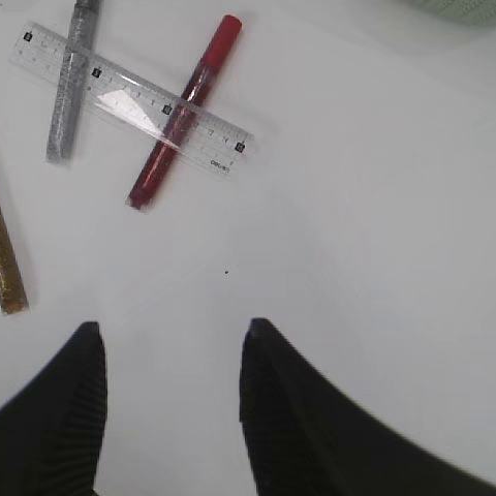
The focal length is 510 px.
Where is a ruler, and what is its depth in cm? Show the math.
Pixel: (215, 145)
Opposite edges: (17, 43), (242, 159)
Apparent size = √((242 − 17)² + (159 − 43)²) = 253 px
Actual size ≈ 15.9 cm
Depth = focal length × actual size ÷ apparent size = 510 × 15.9 ÷ 253 = 32.1 cm
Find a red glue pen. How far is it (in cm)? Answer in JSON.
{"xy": [162, 157], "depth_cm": 30.9}
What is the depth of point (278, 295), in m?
0.31
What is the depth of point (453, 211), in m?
0.30
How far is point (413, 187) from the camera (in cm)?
30.1
